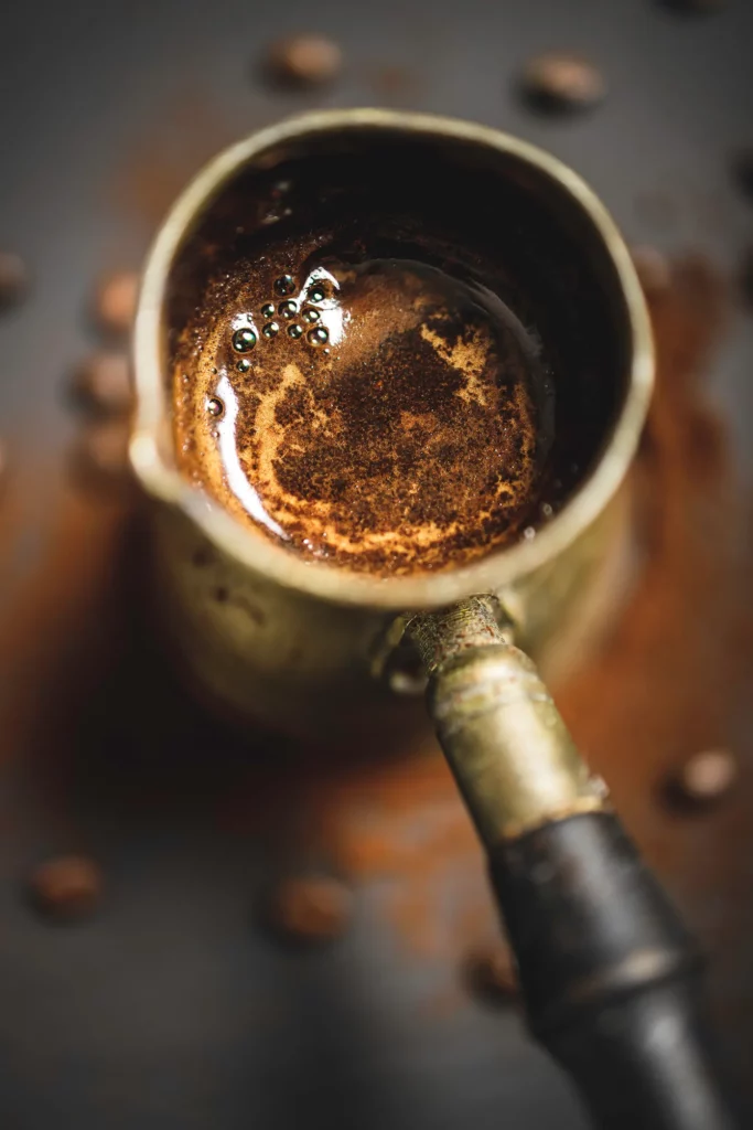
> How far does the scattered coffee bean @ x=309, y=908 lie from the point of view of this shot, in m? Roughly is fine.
around 0.21 m
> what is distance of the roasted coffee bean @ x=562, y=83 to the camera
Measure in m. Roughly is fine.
around 0.22 m
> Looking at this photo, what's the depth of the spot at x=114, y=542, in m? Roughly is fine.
around 0.21 m
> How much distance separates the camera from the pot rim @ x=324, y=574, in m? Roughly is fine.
around 0.15 m
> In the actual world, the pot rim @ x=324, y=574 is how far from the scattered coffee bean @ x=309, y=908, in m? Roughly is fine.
around 0.07 m
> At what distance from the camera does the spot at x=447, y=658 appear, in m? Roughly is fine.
around 0.15 m
